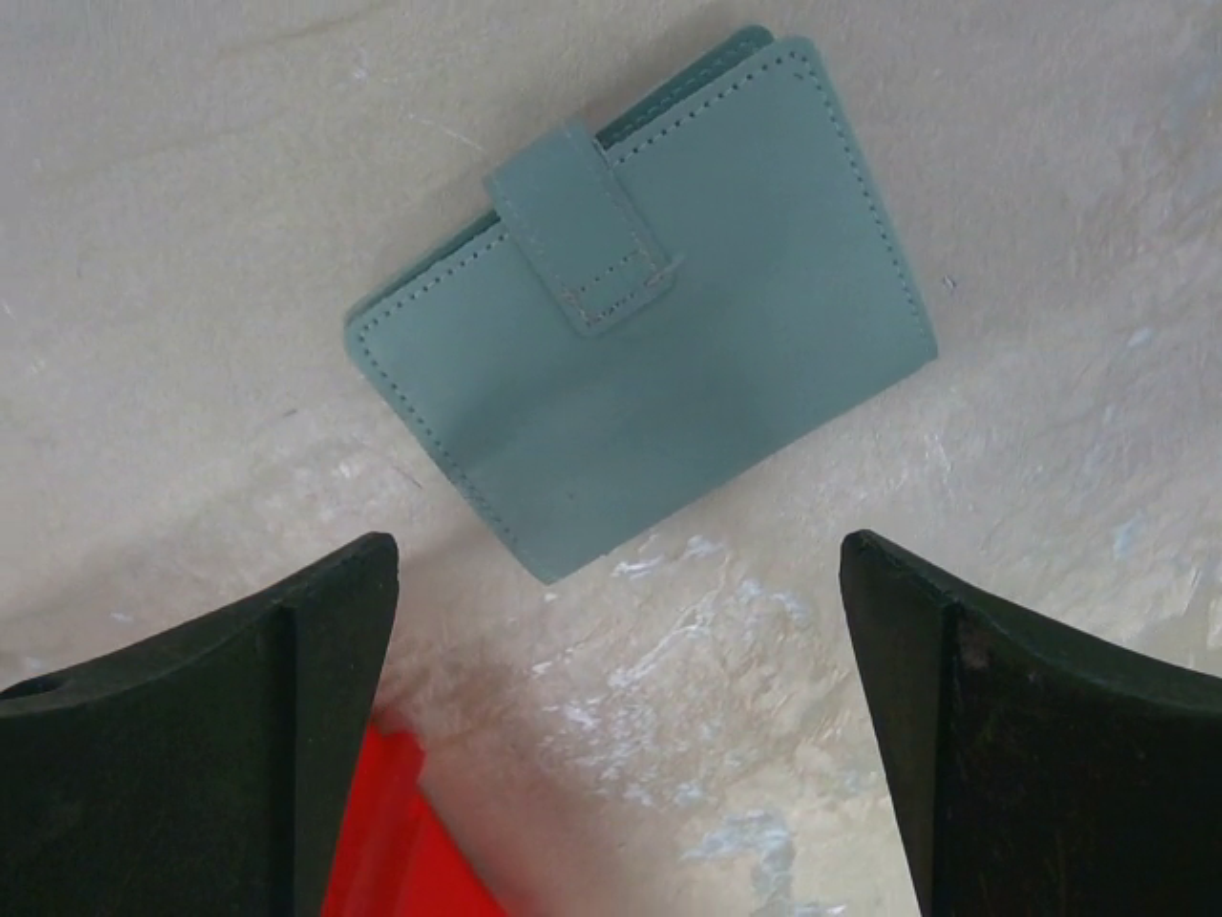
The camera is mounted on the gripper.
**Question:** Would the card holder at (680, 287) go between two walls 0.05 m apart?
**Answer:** No

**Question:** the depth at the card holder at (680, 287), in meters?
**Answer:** Roughly 0.147 m.

